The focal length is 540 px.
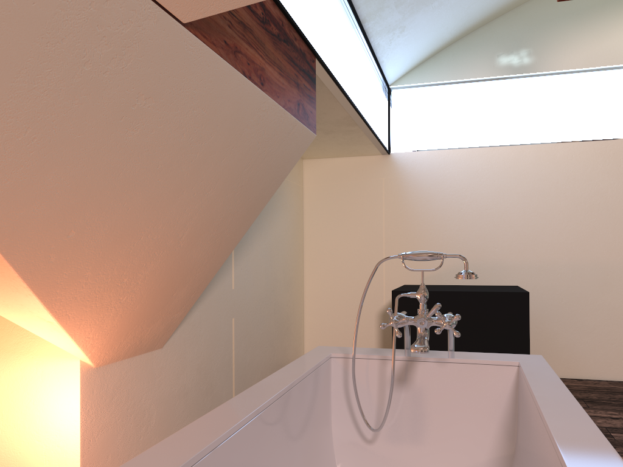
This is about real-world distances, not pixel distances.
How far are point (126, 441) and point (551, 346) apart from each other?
11.3 feet

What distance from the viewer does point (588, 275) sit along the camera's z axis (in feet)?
14.2

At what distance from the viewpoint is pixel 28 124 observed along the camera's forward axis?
1.12 m

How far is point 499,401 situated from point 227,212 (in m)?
1.24

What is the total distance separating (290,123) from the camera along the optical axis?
2.14 m

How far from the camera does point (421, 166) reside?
4.71 metres

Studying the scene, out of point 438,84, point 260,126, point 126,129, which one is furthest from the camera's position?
point 438,84

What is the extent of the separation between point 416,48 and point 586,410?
2990 millimetres

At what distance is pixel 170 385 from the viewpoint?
274 centimetres

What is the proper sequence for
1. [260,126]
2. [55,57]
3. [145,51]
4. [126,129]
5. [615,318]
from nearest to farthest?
[55,57]
[145,51]
[126,129]
[260,126]
[615,318]

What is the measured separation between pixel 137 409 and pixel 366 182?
9.92 feet

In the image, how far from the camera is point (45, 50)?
3.42 ft

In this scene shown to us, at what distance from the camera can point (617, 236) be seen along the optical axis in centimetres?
428

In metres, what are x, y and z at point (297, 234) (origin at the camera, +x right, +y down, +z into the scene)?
(-0.12, -0.18, 4.82)

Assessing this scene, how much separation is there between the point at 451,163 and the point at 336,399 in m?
3.24

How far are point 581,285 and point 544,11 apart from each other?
2303 mm

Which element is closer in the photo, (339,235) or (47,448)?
(47,448)

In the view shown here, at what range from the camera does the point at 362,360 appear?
189 cm

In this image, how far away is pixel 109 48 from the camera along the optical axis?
3.82 ft

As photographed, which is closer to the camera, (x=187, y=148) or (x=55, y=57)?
(x=55, y=57)

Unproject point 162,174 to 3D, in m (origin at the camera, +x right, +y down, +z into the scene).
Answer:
(-0.45, -0.25, 1.64)

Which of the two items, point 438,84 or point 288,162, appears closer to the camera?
point 288,162

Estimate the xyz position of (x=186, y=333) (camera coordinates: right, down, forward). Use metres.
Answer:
(-0.67, 0.42, 2.89)
